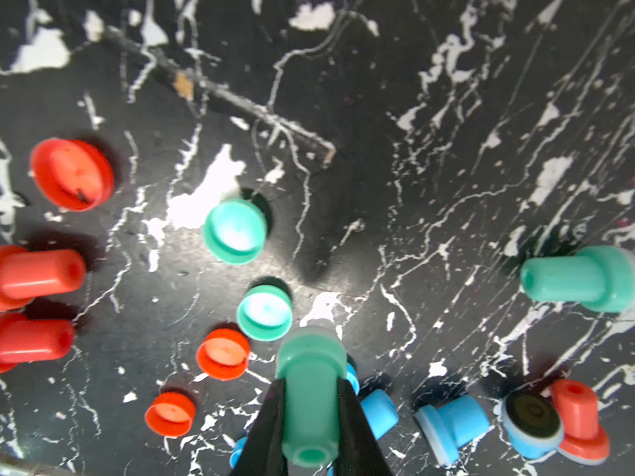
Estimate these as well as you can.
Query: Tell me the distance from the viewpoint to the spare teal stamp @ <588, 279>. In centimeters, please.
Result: 10.8
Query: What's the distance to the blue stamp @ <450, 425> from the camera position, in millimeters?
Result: 143
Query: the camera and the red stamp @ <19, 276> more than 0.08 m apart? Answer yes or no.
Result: yes
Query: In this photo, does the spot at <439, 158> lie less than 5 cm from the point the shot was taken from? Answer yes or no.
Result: no
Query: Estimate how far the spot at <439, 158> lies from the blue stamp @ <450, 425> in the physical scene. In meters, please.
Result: 0.130
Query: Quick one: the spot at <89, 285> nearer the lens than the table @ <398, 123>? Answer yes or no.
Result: no
